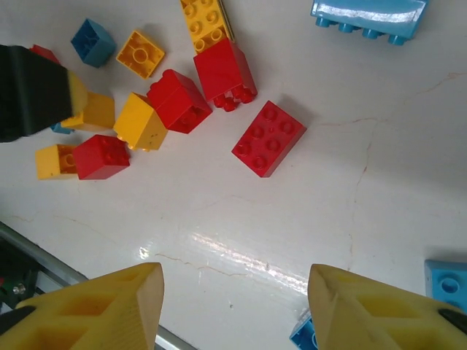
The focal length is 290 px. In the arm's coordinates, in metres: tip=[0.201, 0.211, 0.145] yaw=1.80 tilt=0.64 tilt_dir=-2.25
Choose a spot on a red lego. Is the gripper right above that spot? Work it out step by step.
Red lego: pixel (274, 131)
Where the gripper would land: (309, 224)
Error right in the image ≈ -0.020 m
Error up in the image ≈ 0.068 m
Image right, in the arm's axes = (cos(yaw), sin(yaw)) = (cos(1.80), sin(1.80)) = (-0.227, 0.974)
Image up, in the arm's axes = (-sin(yaw), cos(yaw)) = (-0.974, -0.227)
Move = error right * image right + error up * image up = -0.020 * (-0.227, 0.974) + 0.068 * (-0.974, -0.227) = (-0.062, -0.035) m
Target = tip + move = (0.201, 0.211) + (-0.062, -0.035) = (0.139, 0.176) m
Length of the move = sqrt((-0.062)^2 + (-0.035)^2) = 0.071 m
Lined up (within 0.02 m)? 0.071 >= 0.02, so no
